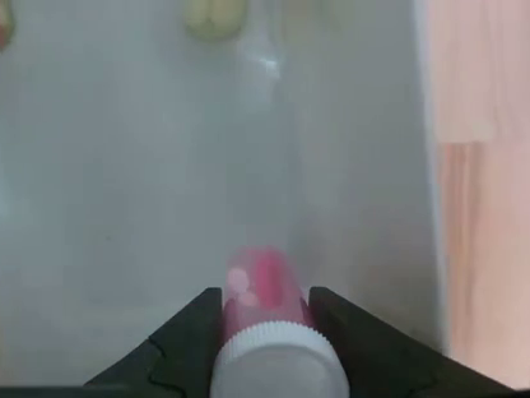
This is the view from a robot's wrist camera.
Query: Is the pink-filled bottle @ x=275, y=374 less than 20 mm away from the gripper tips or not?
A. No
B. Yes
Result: A
